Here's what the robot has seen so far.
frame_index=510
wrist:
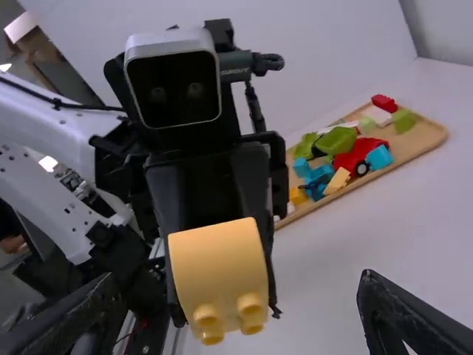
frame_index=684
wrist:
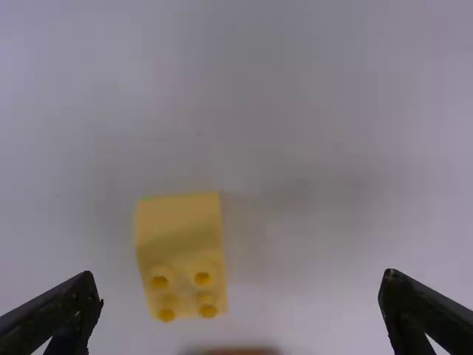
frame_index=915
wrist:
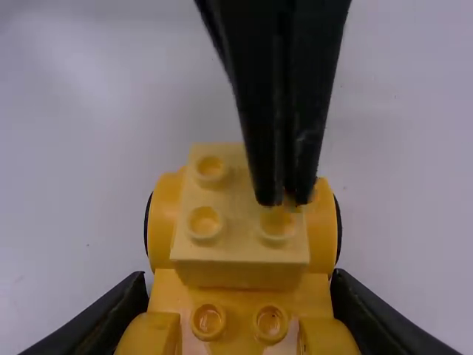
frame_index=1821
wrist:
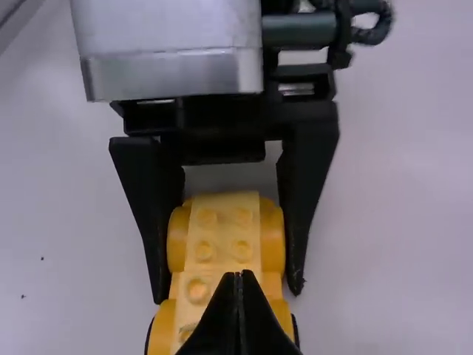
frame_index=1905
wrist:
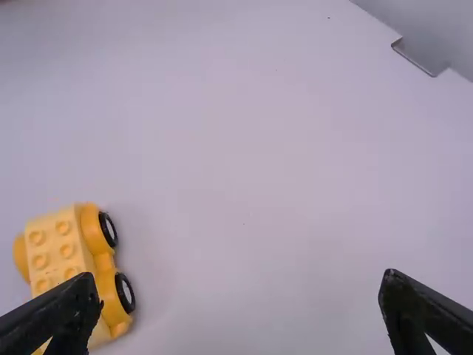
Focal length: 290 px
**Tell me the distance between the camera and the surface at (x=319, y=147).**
27.4 cm.

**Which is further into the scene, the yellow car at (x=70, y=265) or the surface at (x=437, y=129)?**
The surface at (x=437, y=129).

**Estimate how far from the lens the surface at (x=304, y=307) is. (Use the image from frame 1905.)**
20.9 cm.

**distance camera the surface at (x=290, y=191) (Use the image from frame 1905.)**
25.2 cm.

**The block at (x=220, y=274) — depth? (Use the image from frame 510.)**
10.1 cm.

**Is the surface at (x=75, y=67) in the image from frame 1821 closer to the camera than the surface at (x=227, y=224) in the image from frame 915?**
No.

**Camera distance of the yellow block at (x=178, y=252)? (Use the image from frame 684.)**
9.8 cm.

